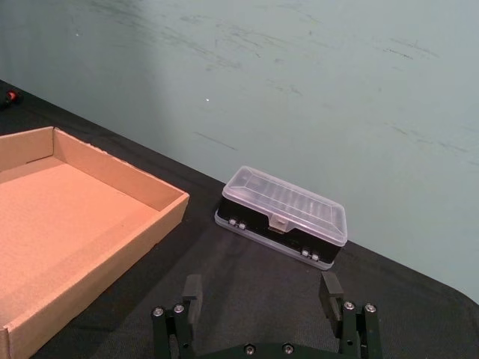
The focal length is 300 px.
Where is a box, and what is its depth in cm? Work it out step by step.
Position in the image: (300, 224)
Opposite edges: (223, 191), (345, 243)
Apparent span = sqrt((345 - 223)^2 + (243 - 191)^2) = 133 px
Physical span ≈ 15.2 cm
Distance = focal length * physical span / apparent span = 300 * 15.2 / 133 = 34.3 cm
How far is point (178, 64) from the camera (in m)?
0.69
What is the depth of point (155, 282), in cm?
26.2
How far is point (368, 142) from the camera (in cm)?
60.2
